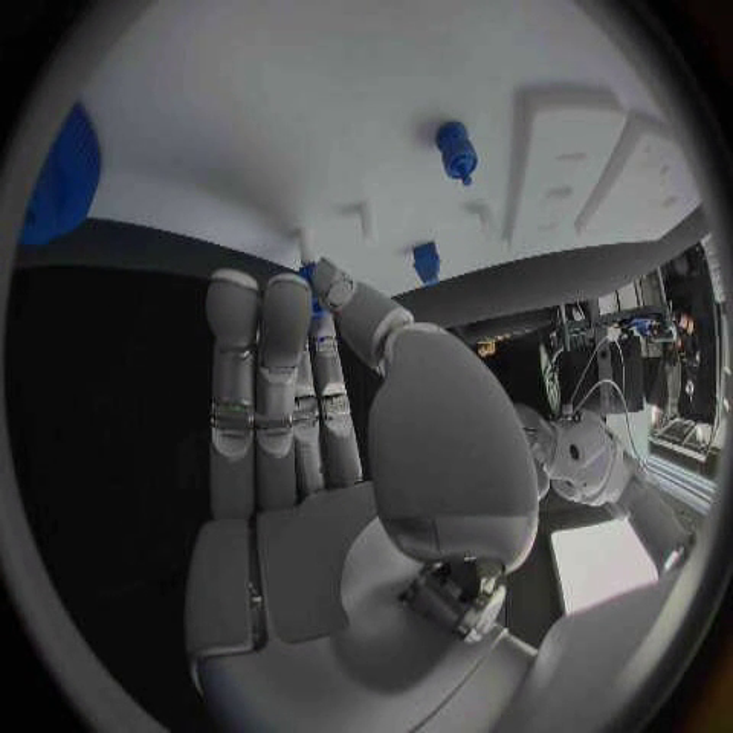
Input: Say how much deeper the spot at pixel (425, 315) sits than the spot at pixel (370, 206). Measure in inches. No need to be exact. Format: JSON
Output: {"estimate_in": 11}
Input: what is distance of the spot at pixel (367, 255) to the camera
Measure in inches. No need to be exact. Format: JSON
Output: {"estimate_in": 6}
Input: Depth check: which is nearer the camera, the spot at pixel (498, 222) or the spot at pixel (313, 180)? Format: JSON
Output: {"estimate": "spot at pixel (313, 180)"}
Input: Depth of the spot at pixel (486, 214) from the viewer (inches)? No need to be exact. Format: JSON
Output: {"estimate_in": 4}
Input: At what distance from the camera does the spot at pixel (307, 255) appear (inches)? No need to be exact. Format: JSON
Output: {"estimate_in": 4}
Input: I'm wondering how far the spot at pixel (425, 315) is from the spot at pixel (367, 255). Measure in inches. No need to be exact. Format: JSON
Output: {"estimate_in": 10}
